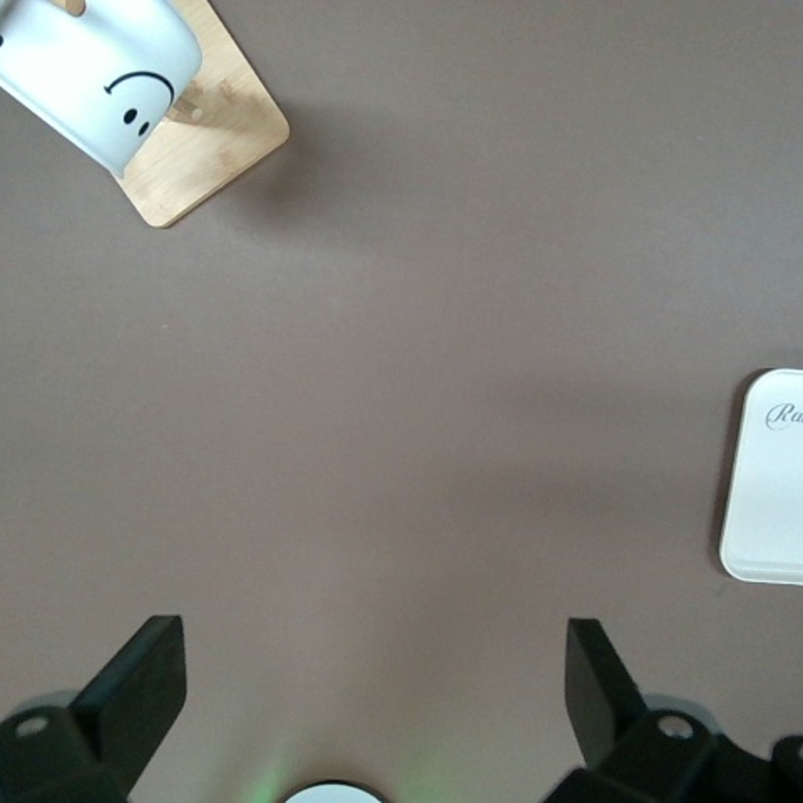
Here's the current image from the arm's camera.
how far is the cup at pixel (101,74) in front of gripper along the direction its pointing About 17.7 cm
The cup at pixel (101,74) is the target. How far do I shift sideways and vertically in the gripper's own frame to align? 14.8 cm left and 21.5 cm up
